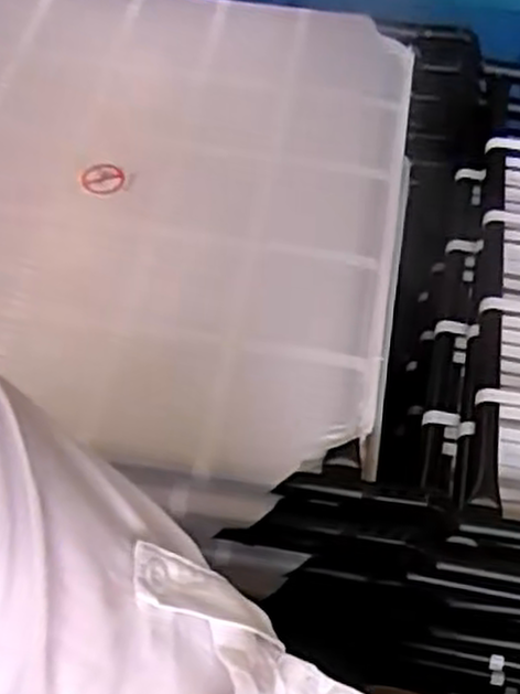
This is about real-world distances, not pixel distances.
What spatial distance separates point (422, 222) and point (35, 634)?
81.7cm

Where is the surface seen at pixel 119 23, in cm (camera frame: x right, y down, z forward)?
(-13.4, -30.7, 91.7)

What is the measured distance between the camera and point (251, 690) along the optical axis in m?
0.305

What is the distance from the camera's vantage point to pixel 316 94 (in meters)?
0.846

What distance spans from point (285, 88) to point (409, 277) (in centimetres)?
27.4

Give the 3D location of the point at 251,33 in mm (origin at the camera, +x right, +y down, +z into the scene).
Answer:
(-5, -297, 904)

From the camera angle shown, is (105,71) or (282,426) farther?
(105,71)

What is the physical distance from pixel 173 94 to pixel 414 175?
299 millimetres

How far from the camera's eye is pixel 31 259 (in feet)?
2.324

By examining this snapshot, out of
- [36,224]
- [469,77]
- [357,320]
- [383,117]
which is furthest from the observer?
[469,77]

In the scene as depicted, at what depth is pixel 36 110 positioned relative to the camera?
83.2 centimetres

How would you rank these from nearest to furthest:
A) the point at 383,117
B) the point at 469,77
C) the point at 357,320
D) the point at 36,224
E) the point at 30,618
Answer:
the point at 30,618 → the point at 357,320 → the point at 36,224 → the point at 383,117 → the point at 469,77

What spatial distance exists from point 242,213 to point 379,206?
11.5cm

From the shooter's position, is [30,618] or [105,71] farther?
[105,71]

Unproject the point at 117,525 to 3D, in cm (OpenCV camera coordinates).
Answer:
(-5.3, 6.6, 31.1)

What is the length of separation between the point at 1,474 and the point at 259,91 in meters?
0.646

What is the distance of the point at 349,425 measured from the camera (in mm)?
612

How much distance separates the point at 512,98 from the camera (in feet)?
3.029

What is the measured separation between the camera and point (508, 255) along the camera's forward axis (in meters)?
0.800

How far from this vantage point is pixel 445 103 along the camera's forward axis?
93.7 cm

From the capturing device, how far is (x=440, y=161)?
98.3 centimetres

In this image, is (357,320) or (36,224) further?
(36,224)

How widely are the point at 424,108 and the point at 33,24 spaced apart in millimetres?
396
